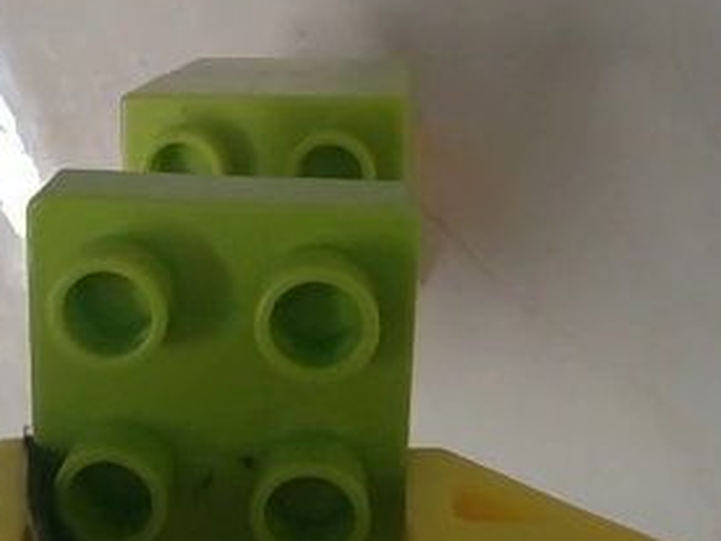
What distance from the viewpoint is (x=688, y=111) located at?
181 mm

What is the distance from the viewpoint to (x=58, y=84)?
0.621ft

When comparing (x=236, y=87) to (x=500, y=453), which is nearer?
(x=236, y=87)

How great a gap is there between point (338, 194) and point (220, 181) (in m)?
0.010

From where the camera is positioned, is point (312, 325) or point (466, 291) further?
point (466, 291)

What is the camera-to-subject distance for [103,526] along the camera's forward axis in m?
0.086

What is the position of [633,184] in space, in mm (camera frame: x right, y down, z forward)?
(47, -15, 186)

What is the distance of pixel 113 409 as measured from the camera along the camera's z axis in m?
0.085

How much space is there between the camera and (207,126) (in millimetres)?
119

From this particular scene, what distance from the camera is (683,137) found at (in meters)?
0.182

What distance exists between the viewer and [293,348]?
8.3 centimetres

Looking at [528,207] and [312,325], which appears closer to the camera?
[312,325]

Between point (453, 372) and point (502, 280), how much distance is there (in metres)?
0.020

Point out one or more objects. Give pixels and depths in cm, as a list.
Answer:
- lime brick [225, 369]: 8.4 cm

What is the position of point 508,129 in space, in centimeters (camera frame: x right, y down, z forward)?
(2.6, -2.5, 18.4)

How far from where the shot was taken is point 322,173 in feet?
0.400

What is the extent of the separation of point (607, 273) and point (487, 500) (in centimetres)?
11.2

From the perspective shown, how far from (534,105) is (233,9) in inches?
2.20
